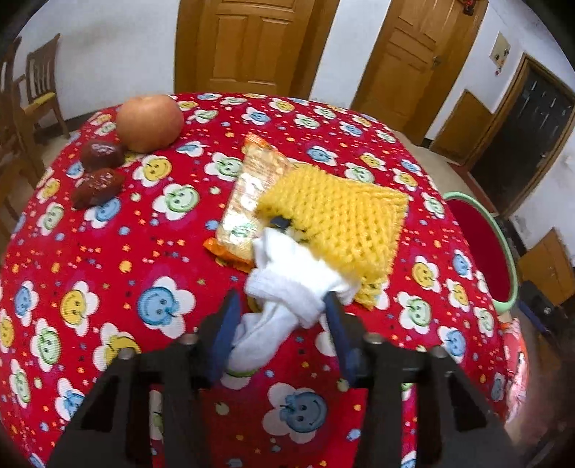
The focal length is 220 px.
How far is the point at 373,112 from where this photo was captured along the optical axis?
5.981ft

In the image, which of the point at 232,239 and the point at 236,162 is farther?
the point at 236,162

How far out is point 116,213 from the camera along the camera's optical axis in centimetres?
14.6

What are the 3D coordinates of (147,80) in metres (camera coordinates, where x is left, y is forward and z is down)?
(0.941, 1.025, -1.047)

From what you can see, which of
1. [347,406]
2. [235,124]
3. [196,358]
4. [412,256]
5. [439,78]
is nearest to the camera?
[196,358]

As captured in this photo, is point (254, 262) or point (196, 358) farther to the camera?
point (254, 262)

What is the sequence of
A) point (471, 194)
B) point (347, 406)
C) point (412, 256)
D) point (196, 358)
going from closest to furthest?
point (196, 358)
point (347, 406)
point (412, 256)
point (471, 194)

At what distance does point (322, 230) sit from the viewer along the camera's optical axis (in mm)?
116

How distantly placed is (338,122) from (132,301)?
13.87 inches

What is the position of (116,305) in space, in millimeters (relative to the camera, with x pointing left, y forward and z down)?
(110, 108, 45)

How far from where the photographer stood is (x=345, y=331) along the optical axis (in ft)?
0.269

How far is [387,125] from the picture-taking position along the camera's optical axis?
1.952 m

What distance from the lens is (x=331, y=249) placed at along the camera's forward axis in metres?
0.114

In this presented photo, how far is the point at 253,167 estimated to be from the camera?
0.154m

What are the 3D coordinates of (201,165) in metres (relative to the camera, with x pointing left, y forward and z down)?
(0.081, 0.195, -0.065)

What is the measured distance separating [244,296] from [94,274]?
0.113 m

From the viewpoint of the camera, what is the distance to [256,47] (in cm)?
120.7

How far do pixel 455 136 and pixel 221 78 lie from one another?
2.482 metres

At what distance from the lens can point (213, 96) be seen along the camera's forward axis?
0.294 m

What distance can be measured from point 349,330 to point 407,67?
7.546ft

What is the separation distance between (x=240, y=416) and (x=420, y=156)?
2319 millimetres

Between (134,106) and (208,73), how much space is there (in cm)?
165.1

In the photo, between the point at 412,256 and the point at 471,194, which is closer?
the point at 412,256
